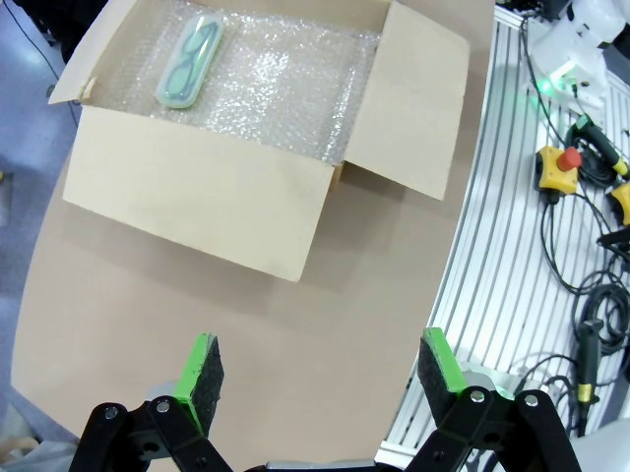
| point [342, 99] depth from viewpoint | 46cm |
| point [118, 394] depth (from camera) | 42cm |
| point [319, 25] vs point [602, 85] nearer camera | point [319, 25] |
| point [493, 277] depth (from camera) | 59cm |
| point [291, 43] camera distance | 48cm |
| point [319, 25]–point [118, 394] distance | 62cm |
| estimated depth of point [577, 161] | 52cm |
